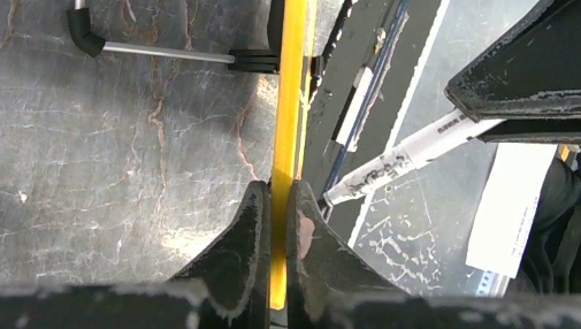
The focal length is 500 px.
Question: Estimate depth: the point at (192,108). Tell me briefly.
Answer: 308 mm, roughly.

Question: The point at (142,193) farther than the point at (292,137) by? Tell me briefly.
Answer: 165 mm more distance.

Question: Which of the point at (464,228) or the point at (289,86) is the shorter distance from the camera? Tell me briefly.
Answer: Looks like the point at (289,86).

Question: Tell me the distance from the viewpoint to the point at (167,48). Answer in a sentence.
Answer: The depth is 283 mm.

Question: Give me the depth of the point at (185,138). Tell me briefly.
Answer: About 310 mm.

